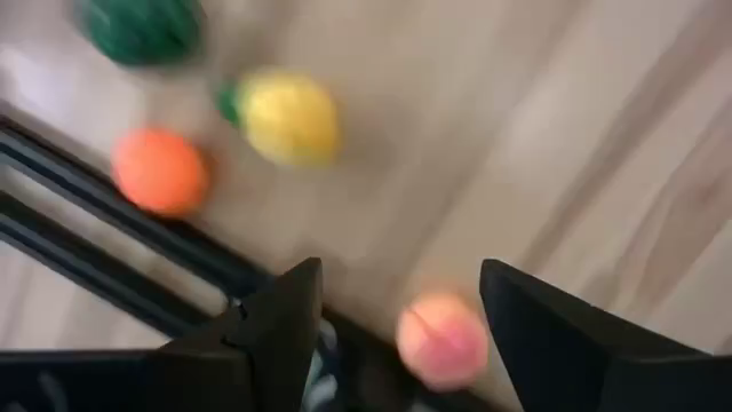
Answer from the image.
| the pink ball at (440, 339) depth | 0.223 metres |
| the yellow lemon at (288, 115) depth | 0.195 metres |
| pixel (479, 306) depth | 0.244 metres |
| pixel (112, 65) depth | 0.240 metres |
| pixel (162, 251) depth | 0.243 metres |
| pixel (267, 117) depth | 0.194 metres |
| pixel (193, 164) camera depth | 0.231 metres |
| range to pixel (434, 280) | 0.244 metres |
